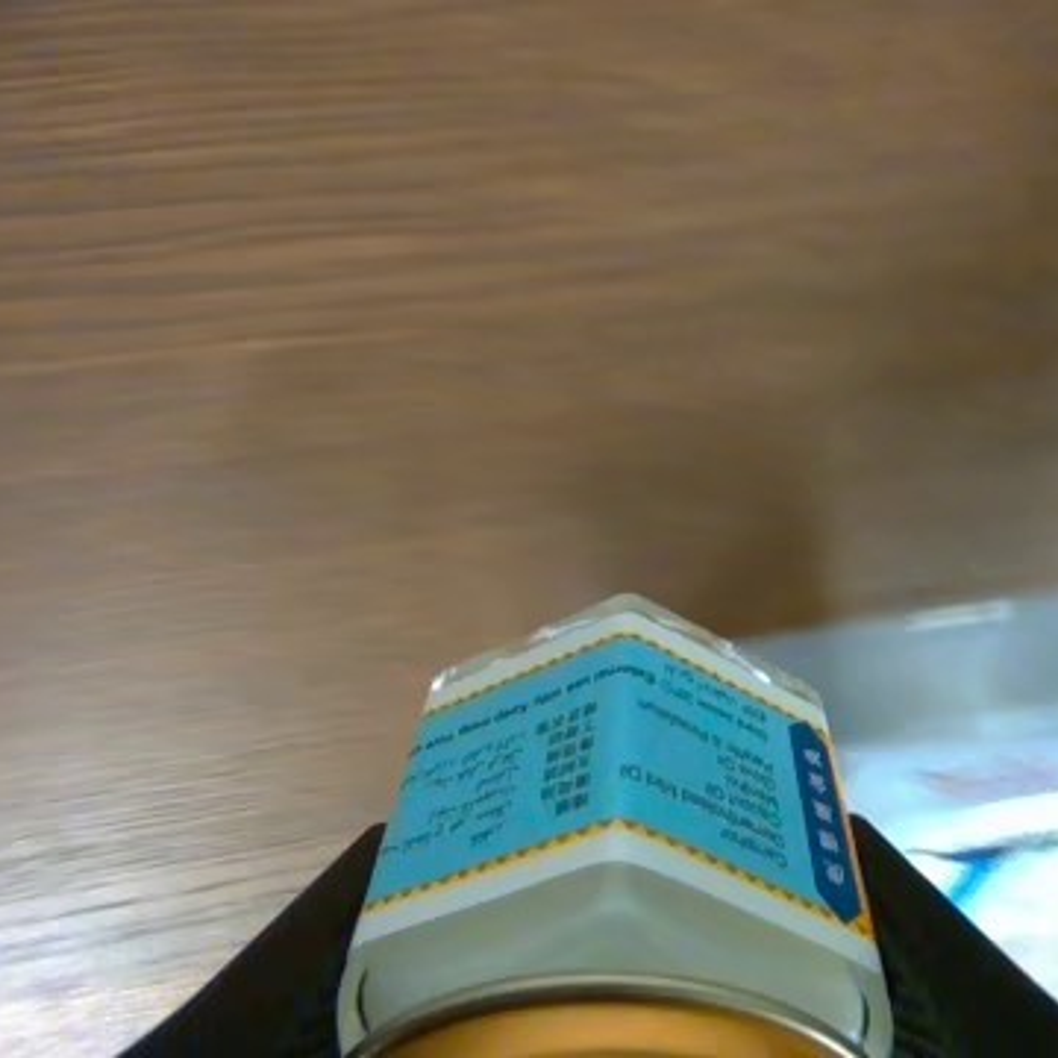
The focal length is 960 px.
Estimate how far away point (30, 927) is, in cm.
26.3
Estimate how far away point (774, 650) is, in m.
0.26
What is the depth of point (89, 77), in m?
0.20
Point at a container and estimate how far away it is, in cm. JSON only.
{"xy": [618, 886], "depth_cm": 6.3}
